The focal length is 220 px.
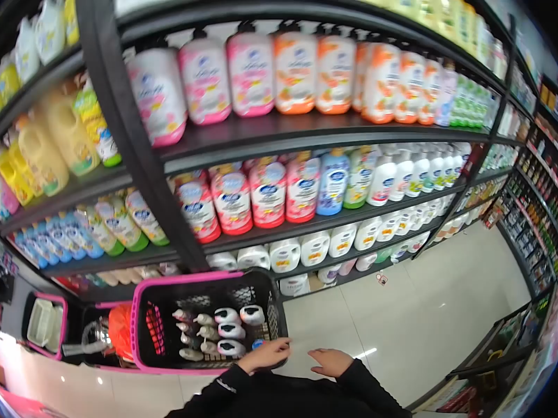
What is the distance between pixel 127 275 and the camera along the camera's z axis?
75.3 centimetres

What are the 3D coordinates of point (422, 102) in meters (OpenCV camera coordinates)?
(0.425, -0.310, 0.465)

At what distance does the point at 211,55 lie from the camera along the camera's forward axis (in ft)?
1.177

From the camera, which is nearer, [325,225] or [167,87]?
[167,87]

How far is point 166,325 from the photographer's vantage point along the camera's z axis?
2.399ft

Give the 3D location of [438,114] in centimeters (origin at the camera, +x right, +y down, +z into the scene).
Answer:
(52.0, -30.4, 49.7)

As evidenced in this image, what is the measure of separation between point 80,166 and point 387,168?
0.903 m

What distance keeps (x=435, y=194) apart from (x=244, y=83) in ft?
3.150

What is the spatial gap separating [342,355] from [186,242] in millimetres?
536

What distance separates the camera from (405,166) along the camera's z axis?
0.669m

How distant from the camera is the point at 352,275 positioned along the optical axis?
131.7 centimetres

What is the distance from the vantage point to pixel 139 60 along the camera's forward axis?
0.274 metres

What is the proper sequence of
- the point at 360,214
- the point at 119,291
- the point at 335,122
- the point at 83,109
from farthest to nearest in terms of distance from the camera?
the point at 119,291 → the point at 360,214 → the point at 335,122 → the point at 83,109

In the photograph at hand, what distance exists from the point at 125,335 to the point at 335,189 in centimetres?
98.0

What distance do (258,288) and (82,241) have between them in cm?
69.5

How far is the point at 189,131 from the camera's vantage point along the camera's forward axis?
1.596 ft

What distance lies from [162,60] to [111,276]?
0.972 meters

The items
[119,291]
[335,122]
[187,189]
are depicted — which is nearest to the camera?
[187,189]

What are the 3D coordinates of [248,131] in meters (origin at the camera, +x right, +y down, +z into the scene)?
(-0.074, -0.196, 0.512)

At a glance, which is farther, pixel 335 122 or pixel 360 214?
pixel 360 214

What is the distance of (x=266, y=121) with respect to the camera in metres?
0.524

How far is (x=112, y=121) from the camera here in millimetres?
280

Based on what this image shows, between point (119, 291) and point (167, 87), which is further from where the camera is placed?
point (119, 291)
